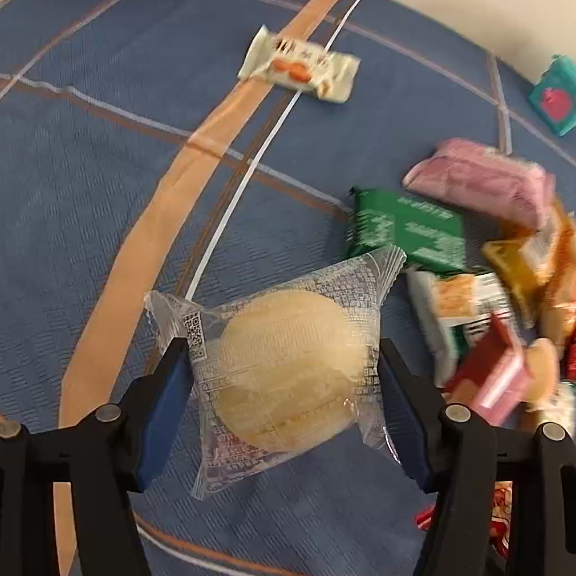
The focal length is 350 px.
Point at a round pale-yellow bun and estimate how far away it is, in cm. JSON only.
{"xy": [291, 353], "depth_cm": 10.0}
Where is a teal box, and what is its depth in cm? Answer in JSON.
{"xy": [551, 96], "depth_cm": 30.9}
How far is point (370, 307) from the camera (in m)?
0.112
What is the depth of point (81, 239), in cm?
17.4
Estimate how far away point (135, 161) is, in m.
0.199
